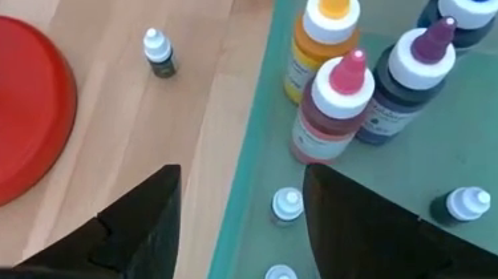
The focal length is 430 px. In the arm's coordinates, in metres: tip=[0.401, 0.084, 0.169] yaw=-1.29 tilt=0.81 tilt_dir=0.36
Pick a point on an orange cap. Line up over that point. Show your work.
Orange cap: pixel (333, 5)
Going straight down, the gripper lands at: (249, 264)
Offset right in the picture: about 0.047 m
Offset up in the picture: about 0.107 m
Picture right, in the arm's axes = (cos(yaw), sin(yaw)) = (cos(-1.29), sin(-1.29)) = (0.277, -0.961)
Picture up, in the arm's axes = (-sin(yaw), cos(yaw)) = (0.961, 0.277)
Move = offset right * picture right + offset up * picture up = 0.047 * (0.277, -0.961) + 0.107 * (0.961, 0.277) = (0.116, -0.016) m
Goal = tip + move = (0.401, 0.084) + (0.116, -0.016) = (0.517, 0.068) m
Length of the move = sqrt(0.116^2 + (-0.016)^2) = 0.117 m
Already lined up (within 0.02 m)? 0.117 >= 0.02, so no
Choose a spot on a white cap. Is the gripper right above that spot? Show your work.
White cap: pixel (280, 278)
Going straight down, the gripper lands at: (249, 264)
Offset right in the picture: about 0.016 m
Offset up in the picture: about -0.011 m
Picture right, in the arm's axes = (cos(yaw), sin(yaw)) = (cos(-1.29), sin(-1.29)) = (0.277, -0.961)
Picture up, in the arm's axes = (-sin(yaw), cos(yaw)) = (0.961, 0.277)
Move = offset right * picture right + offset up * picture up = 0.016 * (0.277, -0.961) + (-0.011) * (0.961, 0.277) = (-0.006, -0.018) m
Goal = tip + move = (0.401, 0.084) + (-0.006, -0.018) = (0.395, 0.066) m
Length of the move = sqrt((-0.006)^2 + (-0.018)^2) = 0.019 m
Lined up (within 0.02 m)? 0.019 < 0.02, so yes
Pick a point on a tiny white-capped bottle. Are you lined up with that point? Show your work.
Tiny white-capped bottle: pixel (157, 44)
Going straight down, the gripper lands at: (249, 264)
Offset right in the picture: about -0.055 m
Offset up in the picture: about 0.135 m
Picture right, in the arm's axes = (cos(yaw), sin(yaw)) = (cos(-1.29), sin(-1.29)) = (0.277, -0.961)
Picture up, in the arm's axes = (-sin(yaw), cos(yaw)) = (0.961, 0.277)
Move = offset right * picture right + offset up * picture up = -0.055 * (0.277, -0.961) + 0.135 * (0.961, 0.277) = (0.115, 0.090) m
Goal = tip + move = (0.401, 0.084) + (0.115, 0.090) = (0.516, 0.174) m
Length of the move = sqrt(0.115^2 + 0.090^2) = 0.146 m
Lined up (within 0.02 m)? 0.146 >= 0.02, so no
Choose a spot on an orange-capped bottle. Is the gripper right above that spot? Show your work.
Orange-capped bottle: pixel (326, 37)
Going straight down, the gripper lands at: (249, 264)
Offset right in the picture: about 0.044 m
Offset up in the picture: about 0.099 m
Picture right, in the arm's axes = (cos(yaw), sin(yaw)) = (cos(-1.29), sin(-1.29)) = (0.277, -0.961)
Picture up, in the arm's axes = (-sin(yaw), cos(yaw)) = (0.961, 0.277)
Move = offset right * picture right + offset up * picture up = 0.044 * (0.277, -0.961) + 0.099 * (0.961, 0.277) = (0.107, -0.015) m
Goal = tip + move = (0.401, 0.084) + (0.107, -0.015) = (0.508, 0.069) m
Length of the move = sqrt(0.107^2 + (-0.015)^2) = 0.108 m
Lined up (within 0.02 m)? 0.108 >= 0.02, so no
